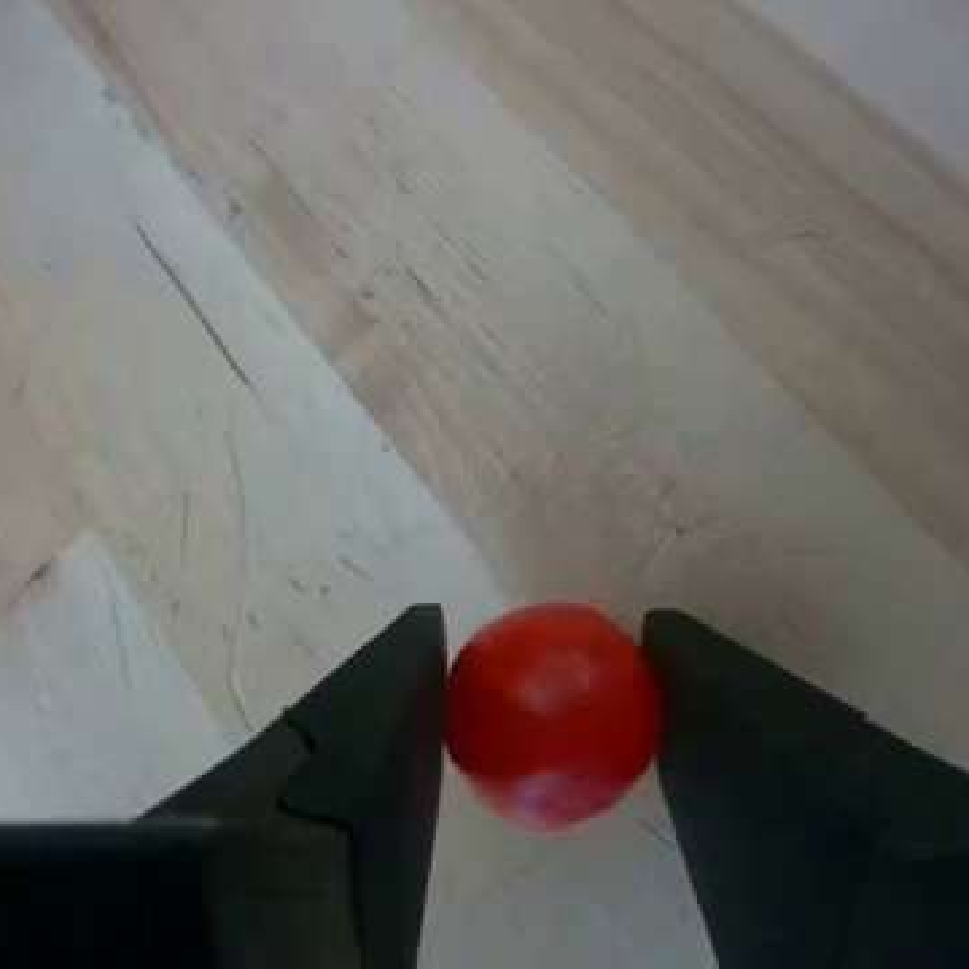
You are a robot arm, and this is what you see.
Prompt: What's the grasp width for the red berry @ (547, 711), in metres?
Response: The red berry @ (547, 711): about 0.023 metres.

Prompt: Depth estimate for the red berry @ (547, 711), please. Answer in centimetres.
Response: Approximately 9.0 centimetres.

